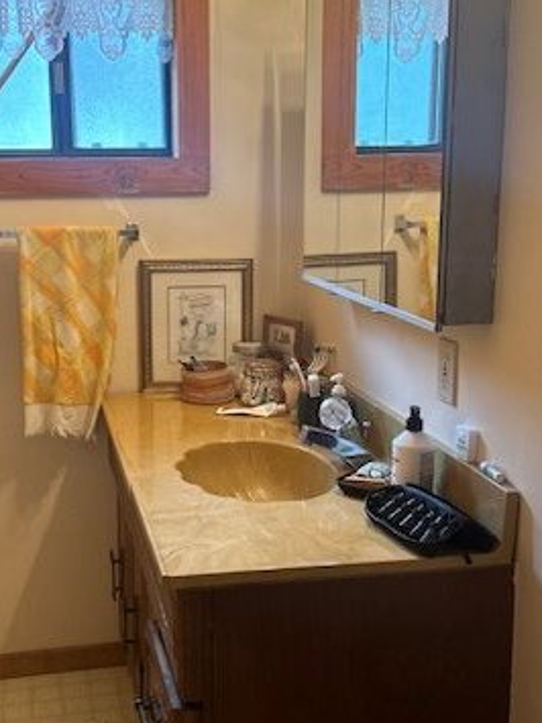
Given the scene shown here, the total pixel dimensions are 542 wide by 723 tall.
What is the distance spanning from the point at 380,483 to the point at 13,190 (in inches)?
50.3

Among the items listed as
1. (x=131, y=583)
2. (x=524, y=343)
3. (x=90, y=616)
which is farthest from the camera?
(x=90, y=616)

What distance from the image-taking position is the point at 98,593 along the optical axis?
2.66 metres

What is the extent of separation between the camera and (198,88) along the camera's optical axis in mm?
2432

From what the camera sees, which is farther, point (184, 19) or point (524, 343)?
point (184, 19)

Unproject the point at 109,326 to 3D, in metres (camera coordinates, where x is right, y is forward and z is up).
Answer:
(-0.44, 2.43, 0.09)

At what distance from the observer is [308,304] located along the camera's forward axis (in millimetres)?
2545

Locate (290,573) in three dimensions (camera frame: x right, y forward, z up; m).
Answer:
(0.03, 1.44, -0.33)

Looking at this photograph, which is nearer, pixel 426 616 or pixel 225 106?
pixel 426 616

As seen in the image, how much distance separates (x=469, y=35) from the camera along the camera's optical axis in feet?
4.84

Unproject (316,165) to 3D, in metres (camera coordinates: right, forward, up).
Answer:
(0.11, 2.28, 0.49)

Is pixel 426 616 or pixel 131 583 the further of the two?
pixel 131 583

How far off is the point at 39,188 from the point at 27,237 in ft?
0.49

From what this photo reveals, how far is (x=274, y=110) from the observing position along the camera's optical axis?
252 cm

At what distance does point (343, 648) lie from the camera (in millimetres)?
1496

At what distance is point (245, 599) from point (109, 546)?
1.29 metres

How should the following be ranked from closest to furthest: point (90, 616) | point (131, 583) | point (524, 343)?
point (524, 343), point (131, 583), point (90, 616)

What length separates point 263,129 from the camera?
2526mm

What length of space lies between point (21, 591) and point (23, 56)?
150 cm

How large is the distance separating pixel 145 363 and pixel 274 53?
3.05 ft

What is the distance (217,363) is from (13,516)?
733 millimetres

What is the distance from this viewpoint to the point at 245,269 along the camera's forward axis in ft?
8.48

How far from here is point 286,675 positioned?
148 centimetres
